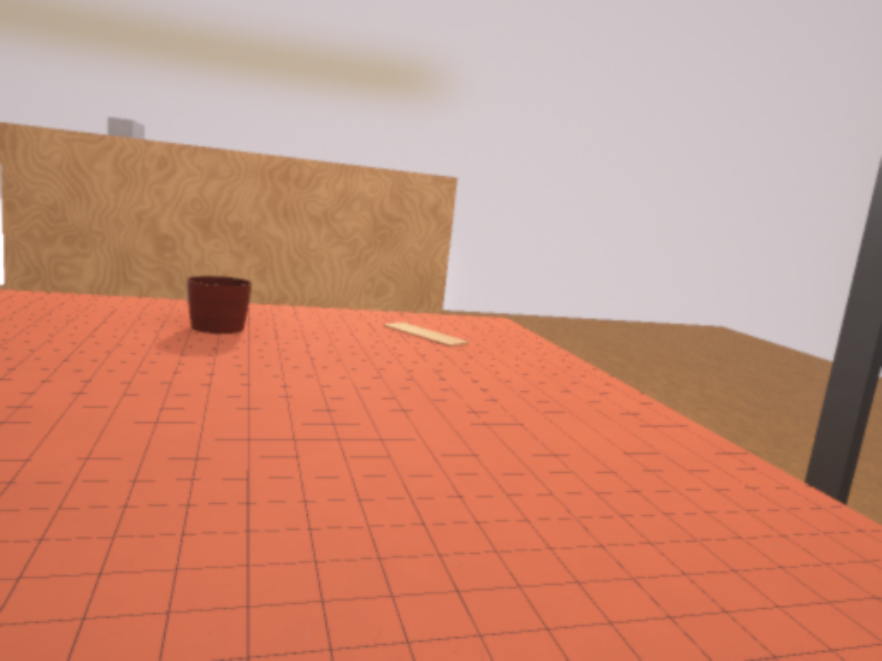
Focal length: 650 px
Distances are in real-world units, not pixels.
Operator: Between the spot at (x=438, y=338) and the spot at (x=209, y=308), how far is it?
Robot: 25cm
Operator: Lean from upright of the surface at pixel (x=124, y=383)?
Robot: 90 deg
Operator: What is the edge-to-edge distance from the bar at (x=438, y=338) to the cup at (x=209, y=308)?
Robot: 17cm
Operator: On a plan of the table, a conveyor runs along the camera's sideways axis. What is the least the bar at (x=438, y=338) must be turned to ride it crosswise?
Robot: 49 deg
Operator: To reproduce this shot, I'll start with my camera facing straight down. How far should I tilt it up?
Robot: 78 deg
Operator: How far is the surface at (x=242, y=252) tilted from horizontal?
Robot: 90 deg
